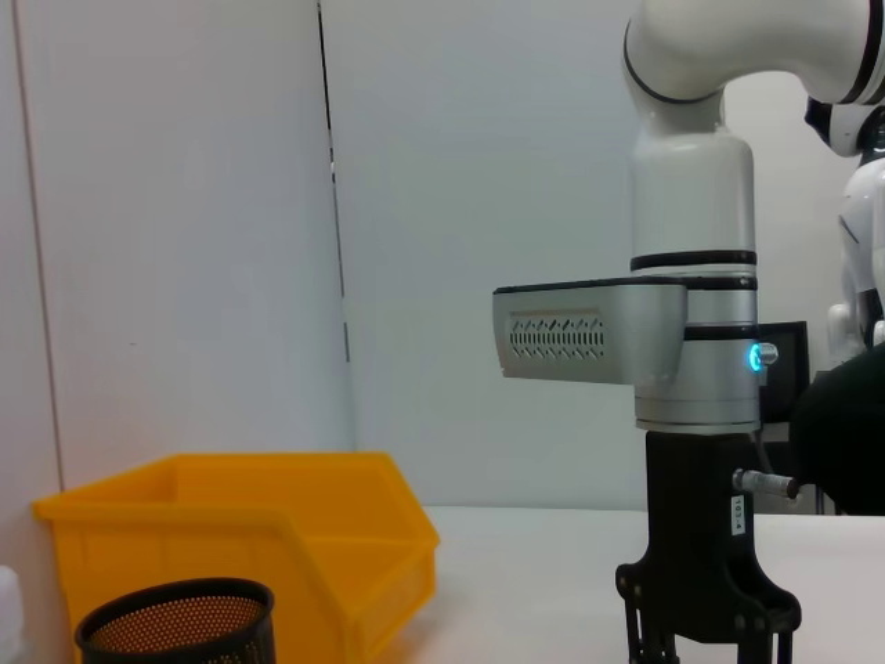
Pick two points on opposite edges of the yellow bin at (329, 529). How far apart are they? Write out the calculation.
Real size ~ 23.5 cm
Edges: (57, 558), (433, 558)
Size in the image = 433 - 57 = 376 px
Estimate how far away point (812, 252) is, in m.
2.618
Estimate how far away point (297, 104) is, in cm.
84.2
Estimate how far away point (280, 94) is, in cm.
81.3
